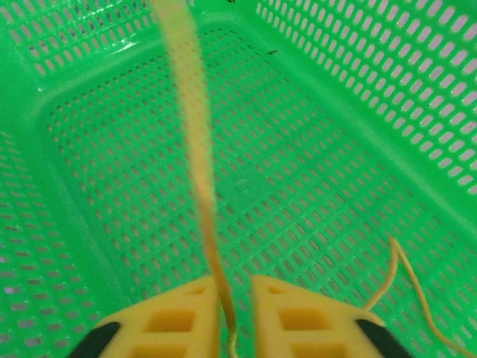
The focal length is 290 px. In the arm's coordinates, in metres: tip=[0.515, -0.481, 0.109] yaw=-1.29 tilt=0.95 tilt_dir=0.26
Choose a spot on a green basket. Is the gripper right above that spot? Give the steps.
Green basket: pixel (418, 112)
Going straight down, the gripper lands at: (232, 309)
Offset right in the picture ≈ 0.112 m
Offset up in the picture ≈ 0.104 m
Picture right, in the arm's axes = (cos(yaw), sin(yaw)) = (cos(-1.29), sin(-1.29)) = (0.277, -0.961)
Picture up, in the arm's axes = (-sin(yaw), cos(yaw)) = (0.961, 0.277)
Move = offset right × picture right + offset up × picture up = 0.112 × (0.277, -0.961) + 0.104 × (0.961, 0.277) = (0.131, -0.079) m
New position = tip + move = (0.515, -0.481) + (0.131, -0.079) = (0.646, -0.560) m
Distance to move = √(0.131² + (-0.079)²) = 0.153 m
Lined up (within 0.02 m)? 0.153 ≥ 0.02, so no
